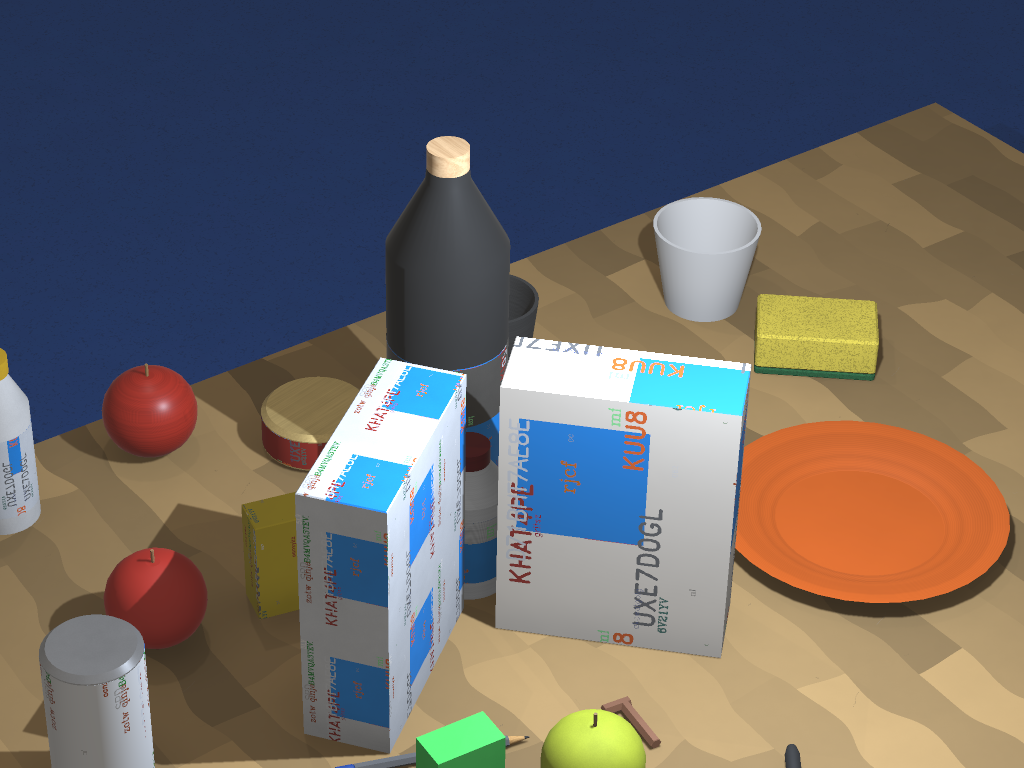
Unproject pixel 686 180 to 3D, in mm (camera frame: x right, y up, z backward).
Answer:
(242, 282, -3539)

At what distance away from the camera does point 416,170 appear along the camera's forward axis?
354.7 centimetres

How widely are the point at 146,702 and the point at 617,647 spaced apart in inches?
13.86

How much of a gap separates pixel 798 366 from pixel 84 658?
2.335ft

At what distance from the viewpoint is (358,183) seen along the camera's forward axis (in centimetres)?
351.6

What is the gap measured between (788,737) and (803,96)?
2.13 metres

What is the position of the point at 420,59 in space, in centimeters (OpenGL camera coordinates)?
(-13.6, 48.4, -381.1)

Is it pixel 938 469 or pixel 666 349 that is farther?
pixel 666 349

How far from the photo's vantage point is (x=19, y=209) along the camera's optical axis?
11.299ft

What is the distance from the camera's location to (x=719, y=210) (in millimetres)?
2158

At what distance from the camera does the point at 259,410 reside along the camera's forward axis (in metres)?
2.03

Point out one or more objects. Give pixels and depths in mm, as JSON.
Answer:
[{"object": "can", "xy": [303, 418], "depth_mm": 1959}, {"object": "sponge", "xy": [816, 337], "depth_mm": 2057}]

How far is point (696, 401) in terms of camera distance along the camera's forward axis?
1684 millimetres

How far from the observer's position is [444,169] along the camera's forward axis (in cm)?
174.5

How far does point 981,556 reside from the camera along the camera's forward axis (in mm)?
1869

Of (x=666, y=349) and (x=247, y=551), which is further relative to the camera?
(x=666, y=349)

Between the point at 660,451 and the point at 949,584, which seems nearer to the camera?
the point at 660,451

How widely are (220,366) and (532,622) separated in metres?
1.41
